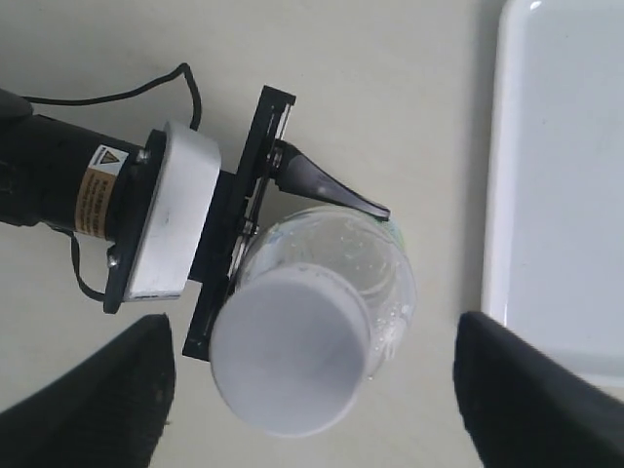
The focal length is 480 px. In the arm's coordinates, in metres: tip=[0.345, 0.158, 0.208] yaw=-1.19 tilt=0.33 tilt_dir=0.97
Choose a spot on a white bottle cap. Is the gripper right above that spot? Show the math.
White bottle cap: at (291, 336)
Spot straight below the gripper: (316, 349)
Error right in the picture ≈ -0.005 m
Error up in the picture ≈ 0.005 m
Picture right, in the arm's axes = (cos(yaw), sin(yaw)) = (cos(-1.19), sin(-1.19)) = (0.372, -0.928)
Picture up, in the arm's axes = (-sin(yaw), cos(yaw)) = (0.928, 0.372)
Move = error right × picture right + error up × picture up = -0.005 × (0.372, -0.928) + 0.005 × (0.928, 0.372) = (0.003, 0.007) m
Goal = tip + move = (0.345, 0.158) + (0.003, 0.007) = (0.348, 0.165) m
Distance to move = √(0.003² + 0.007²) = 0.008 m
Lined up (within 0.02 m)? 0.008 < 0.02, so yes
